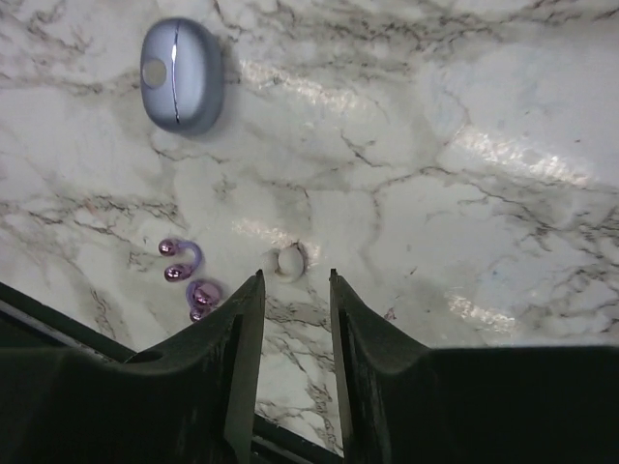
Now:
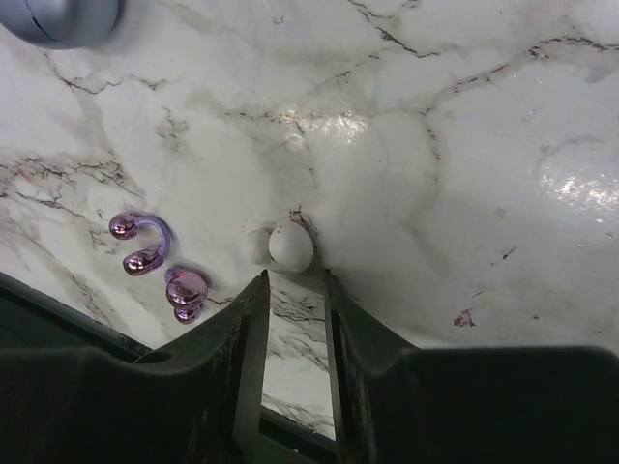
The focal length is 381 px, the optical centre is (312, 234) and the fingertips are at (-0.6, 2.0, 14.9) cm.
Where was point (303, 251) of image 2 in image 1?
[298, 266]
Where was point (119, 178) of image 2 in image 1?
[172, 215]
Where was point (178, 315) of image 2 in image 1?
[193, 316]
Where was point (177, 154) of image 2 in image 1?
[223, 202]
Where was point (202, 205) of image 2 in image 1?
[231, 236]
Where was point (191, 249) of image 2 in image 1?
[214, 268]
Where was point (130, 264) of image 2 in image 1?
[169, 273]
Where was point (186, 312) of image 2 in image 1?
[198, 314]
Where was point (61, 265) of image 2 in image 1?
[87, 281]
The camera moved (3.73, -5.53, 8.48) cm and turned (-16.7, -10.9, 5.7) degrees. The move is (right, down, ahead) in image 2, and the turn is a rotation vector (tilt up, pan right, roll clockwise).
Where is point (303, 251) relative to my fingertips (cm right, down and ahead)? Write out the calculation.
In image 1: (298, 266)
Lens distortion: small
Corrected for the turn = (298, 266) rotated by (16.7, 10.9, -5.7) degrees = (369, 151)
Shift in y = 151 - 251 = -100 px
Pixels from centre = 151 - 234 = -83 px
Depth = (focal length * move down - pixels from centre * move ahead) / shift = (381 * (-5.53) - (-83) * 8.48) / (-100) = (-2106.93 - (-703.84)) / (-100) = -1403.09 / (-100) = 14.0 cm
Right of the camera = (x - centre x) * depth / focal length = (303 - 312) * 14.0 / 381 = -0.3 cm
Down from the camera = (y - centre y) * depth / focal length = (251 - 234) * 14.0 / 381 = 0.6 cm
Offset = (right, down, depth) - fingertips = (-0.3, 0.6, 14.0) - (-0.6, 2.0, 14.9) = (0.3, -1.4, -0.9) cm
Is that point where the fingertips would close? maybe
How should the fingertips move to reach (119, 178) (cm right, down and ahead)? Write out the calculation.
In image 1: (172, 215)
Lens distortion: small
Corrected for the turn = (172, 215) rotated by (16.7, 10.9, -5.7) degrees = (238, 113)
Shift in x = 238 - 119 = 119 px
Pixels from centre = 238 - 312 = -74 px
Depth = (focal length * move right - pixels from centre * move ahead) / shift = (381 * 3.73 - (-74) * 8.48) / 119 = (1421.13 - (-627.52)) / 119 = 2048.65 / 119 = 17.2 cm
Right of the camera = (x - centre x) * depth / focal length = (119 - 312) * 17.2 / 381 = -8.7 cm
Down from the camera = (y - centre y) * depth / focal length = (178 - 234) * 17.2 / 381 = -2.5 cm
Offset = (right, down, depth) - fingertips = (-8.7, -2.5, 17.2) - (-0.6, 2.0, 14.9) = (-8.1, -4.5, 2.3) cm
Is that point where the fingertips would close? no
